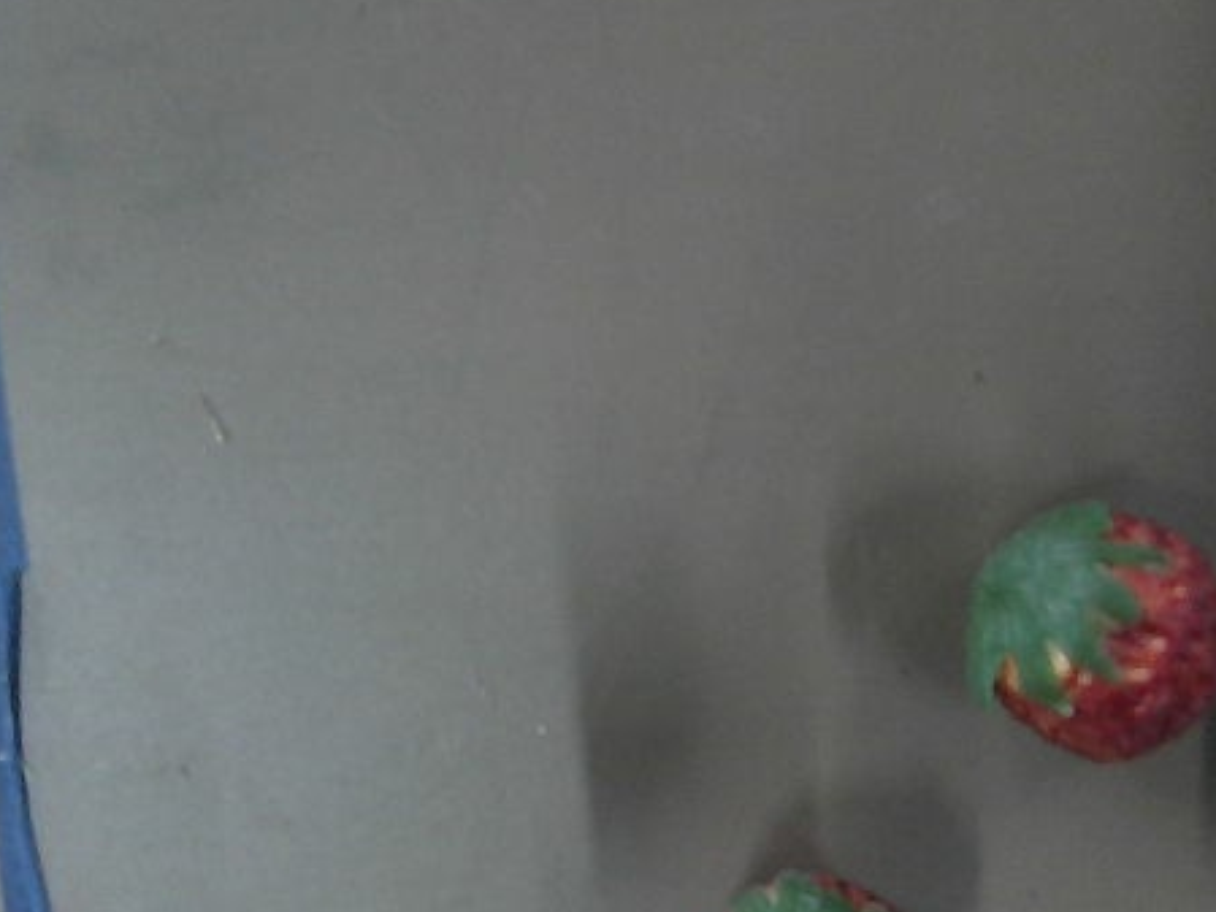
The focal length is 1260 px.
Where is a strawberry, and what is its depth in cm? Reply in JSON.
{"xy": [1103, 637], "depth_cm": 14.7}
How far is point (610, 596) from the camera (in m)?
0.172
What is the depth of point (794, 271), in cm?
16.4
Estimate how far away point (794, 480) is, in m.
0.170
